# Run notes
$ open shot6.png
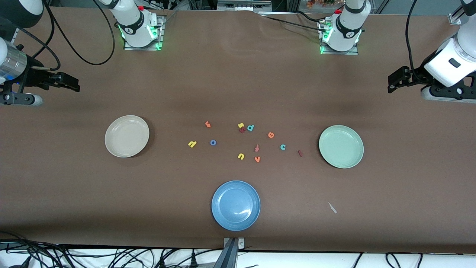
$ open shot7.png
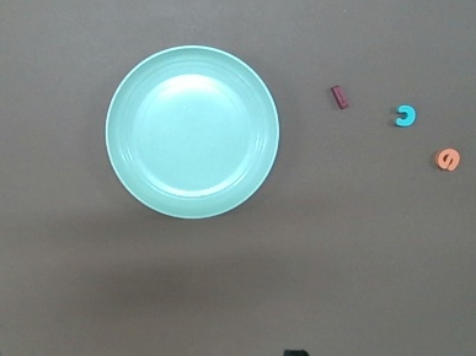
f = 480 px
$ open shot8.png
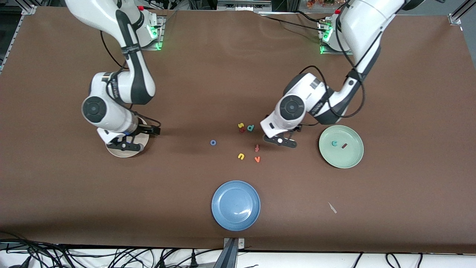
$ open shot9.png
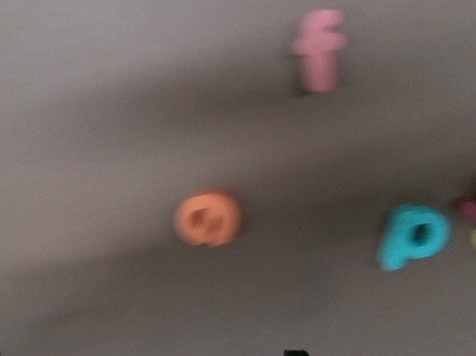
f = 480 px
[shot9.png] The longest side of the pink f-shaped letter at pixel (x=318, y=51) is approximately 33 mm.
